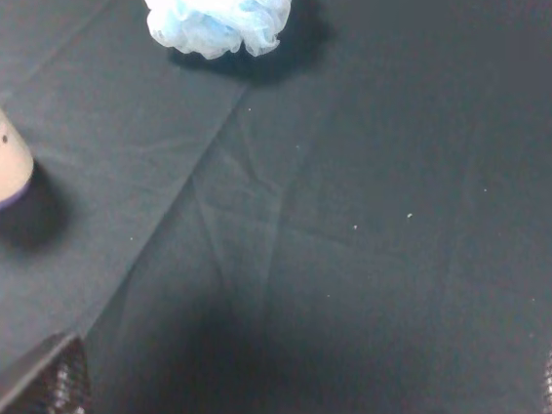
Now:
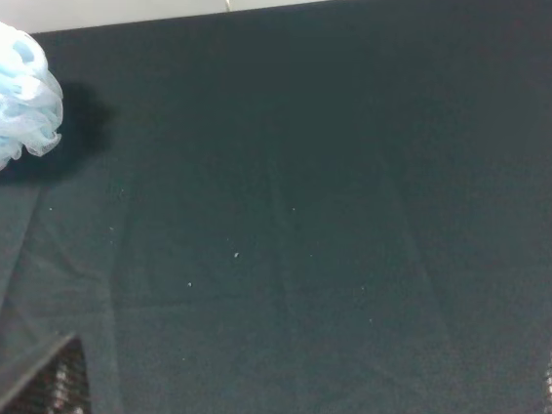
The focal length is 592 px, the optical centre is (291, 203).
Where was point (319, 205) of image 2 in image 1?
[514, 195]
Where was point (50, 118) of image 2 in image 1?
[275, 22]
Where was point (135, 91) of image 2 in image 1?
[360, 17]
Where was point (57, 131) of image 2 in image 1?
[277, 36]
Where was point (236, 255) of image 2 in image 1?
[409, 216]
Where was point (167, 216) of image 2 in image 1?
[353, 153]
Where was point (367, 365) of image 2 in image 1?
[511, 378]
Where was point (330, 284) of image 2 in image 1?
[498, 281]
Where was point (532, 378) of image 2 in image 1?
out of view
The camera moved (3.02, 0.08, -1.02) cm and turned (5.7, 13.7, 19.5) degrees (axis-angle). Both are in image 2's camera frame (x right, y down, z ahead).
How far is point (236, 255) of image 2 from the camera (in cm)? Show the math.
Same point in image 1: (409, 216)
Lens distortion: small
Without the rotation = (409, 216) rotated by (-5.7, -13.7, -19.5) degrees = (276, 258)
Disparity in x = 276 − 236 = 40 px
Pixels from centre = 276 − 291 = -15 px
Depth = (focal length × move right − pixels from centre × move ahead) / disparity = (592 × 3.02 − (-15) × (-1.02)) / 40 = (1787.84 − 15.3) / 40 = 1772.54 / 40 = 44.3 cm
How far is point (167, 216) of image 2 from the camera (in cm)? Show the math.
Same point in image 1: (353, 153)
Lens distortion: small
Without the rotation = (353, 153) rotated by (-5.7, -13.7, -19.5) degrees = (203, 217)
Disparity in x = 203 − 167 = 36 px
Pixels from centre = 203 − 291 = -88 px
Depth = (focal length × move right − pixels from centre × move ahead) / disparity = (592 × 3.02 − (-88) × (-1.02)) / 36 = (1787.84 − 89.76) / 36 = 1698.08 / 36 = 47.2 cm
